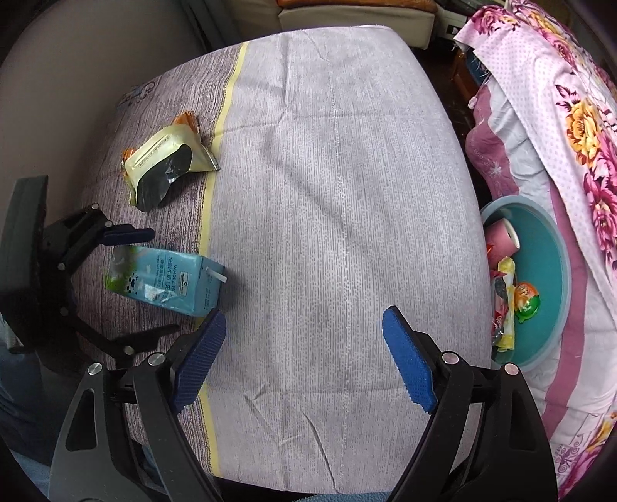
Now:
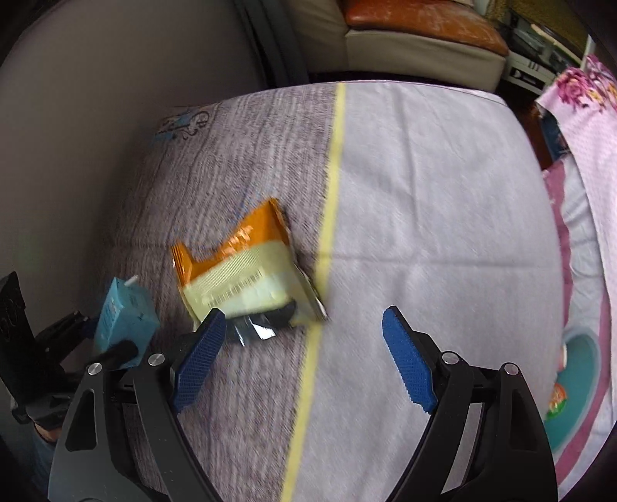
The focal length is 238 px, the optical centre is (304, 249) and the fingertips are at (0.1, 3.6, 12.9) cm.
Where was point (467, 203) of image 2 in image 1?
[330, 84]
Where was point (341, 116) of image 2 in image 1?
[241, 60]
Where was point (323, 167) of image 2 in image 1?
[223, 88]
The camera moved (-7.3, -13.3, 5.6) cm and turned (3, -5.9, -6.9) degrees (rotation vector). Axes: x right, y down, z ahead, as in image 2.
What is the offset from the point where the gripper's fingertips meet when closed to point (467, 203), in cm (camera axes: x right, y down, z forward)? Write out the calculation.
Match in image 1: (330, 84)
Lens distortion: too large to triangulate
Estimated depth: about 17.6 cm
Right of the camera: about 14.7 cm
Down from the camera: about -4.1 cm
Offset = (right, down, depth) - fingertips = (14.7, -4.1, 17.6) - (0.1, 3.6, 12.9) = (14.6, -7.7, 4.7) cm
Is that point where the fingertips would close? no
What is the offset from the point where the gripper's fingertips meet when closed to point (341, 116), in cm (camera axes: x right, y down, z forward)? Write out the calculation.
Match in image 1: (241, 60)
Lens distortion: too large to triangulate
Estimated depth: about 23.1 cm
Right of the camera: about 4.0 cm
Down from the camera: about -14.6 cm
Offset = (right, down, depth) - fingertips = (4.0, -14.6, 23.1) - (0.1, 3.6, 12.9) = (3.9, -18.2, 10.2) cm
Is that point where the fingertips would close? no
